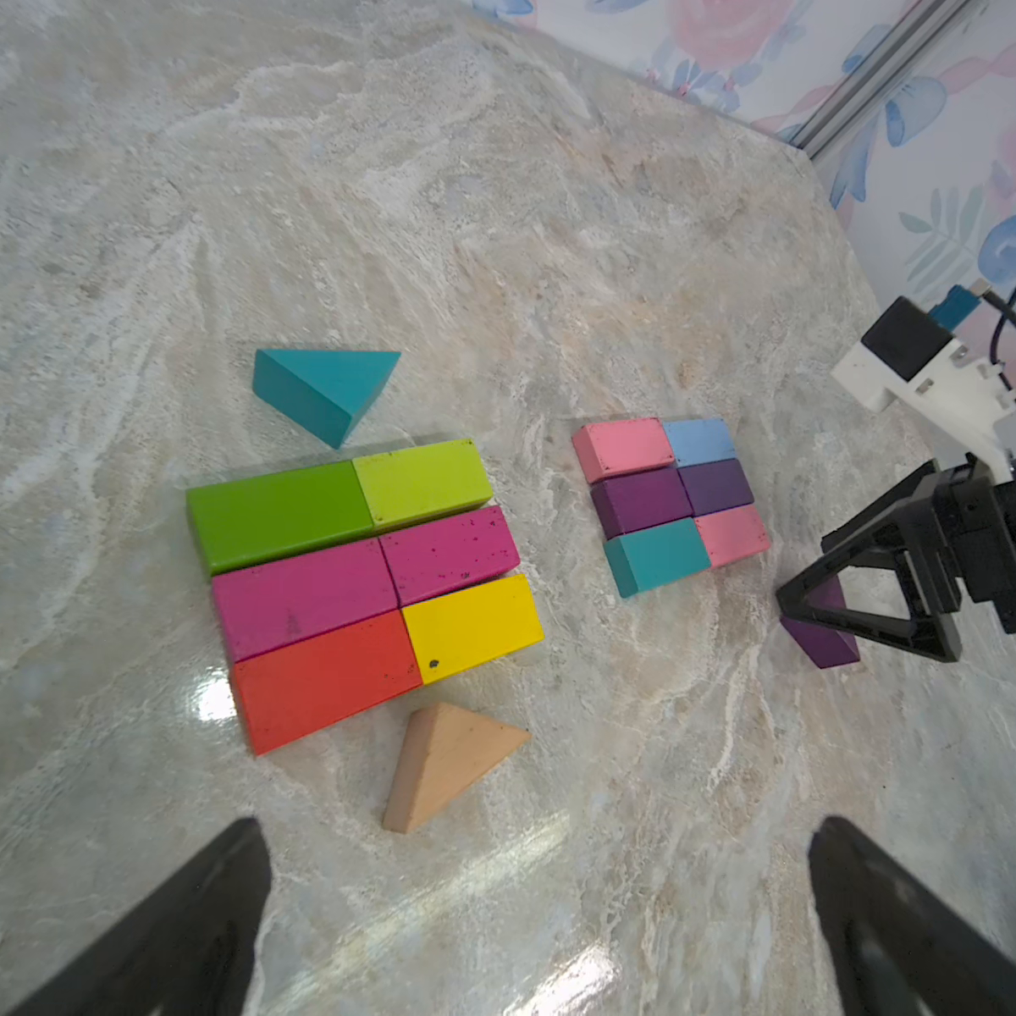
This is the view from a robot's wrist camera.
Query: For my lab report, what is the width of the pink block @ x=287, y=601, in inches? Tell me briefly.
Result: 1.1 in, roughly.
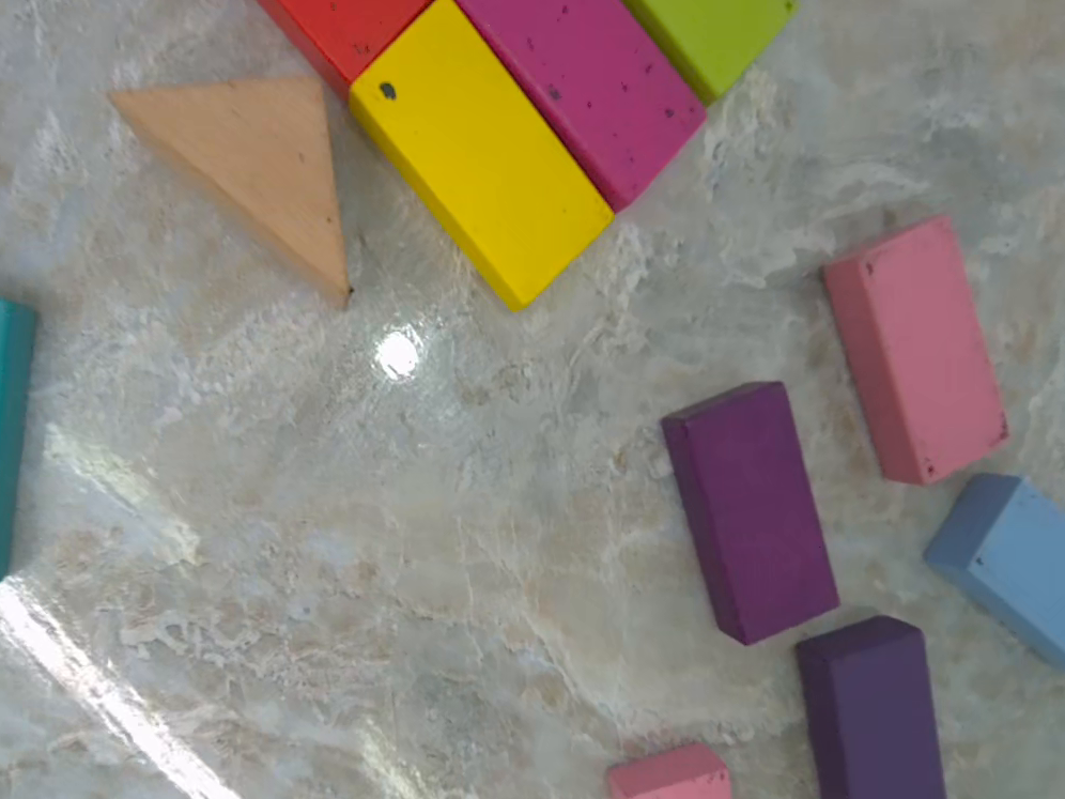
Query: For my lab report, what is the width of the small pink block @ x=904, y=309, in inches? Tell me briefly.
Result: 1.4 in, roughly.
